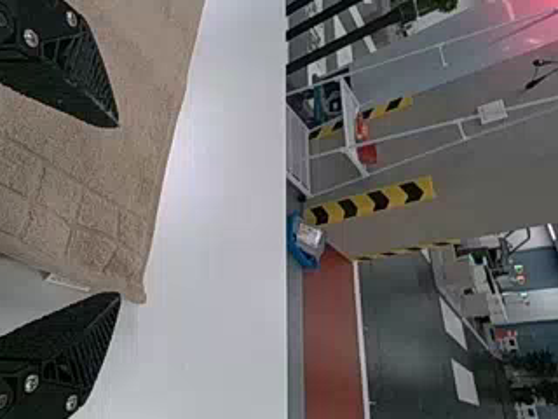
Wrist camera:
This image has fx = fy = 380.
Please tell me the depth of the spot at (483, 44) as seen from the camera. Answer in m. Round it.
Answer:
About 2.10 metres from the camera.
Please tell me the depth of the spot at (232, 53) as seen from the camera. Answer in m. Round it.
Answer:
About 0.51 metres from the camera.
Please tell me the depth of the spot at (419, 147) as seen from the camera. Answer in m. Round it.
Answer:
About 2.22 metres from the camera.
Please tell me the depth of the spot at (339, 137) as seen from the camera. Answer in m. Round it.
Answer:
About 2.55 metres from the camera.
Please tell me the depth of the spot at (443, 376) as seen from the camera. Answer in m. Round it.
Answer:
About 5.10 metres from the camera.
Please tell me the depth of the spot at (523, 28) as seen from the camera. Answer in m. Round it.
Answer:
About 1.98 metres from the camera.
